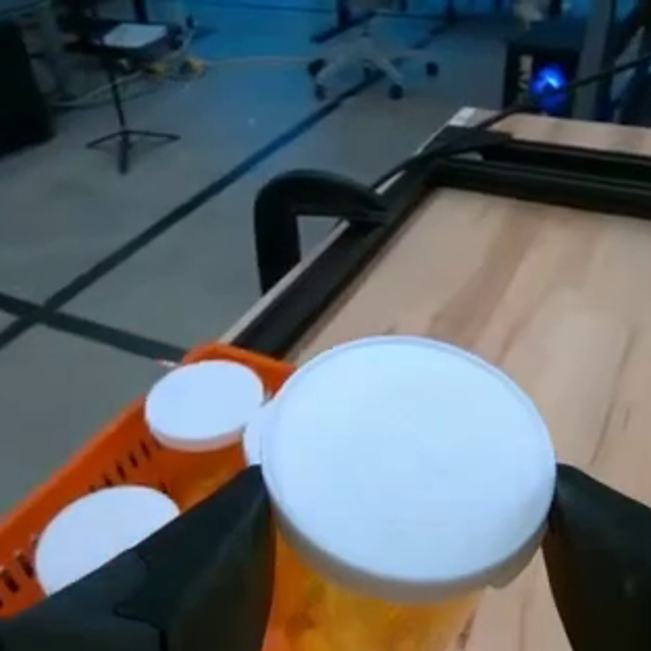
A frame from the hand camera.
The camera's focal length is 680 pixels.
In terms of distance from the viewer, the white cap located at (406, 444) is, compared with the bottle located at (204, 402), closer.
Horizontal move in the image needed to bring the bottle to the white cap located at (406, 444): right.
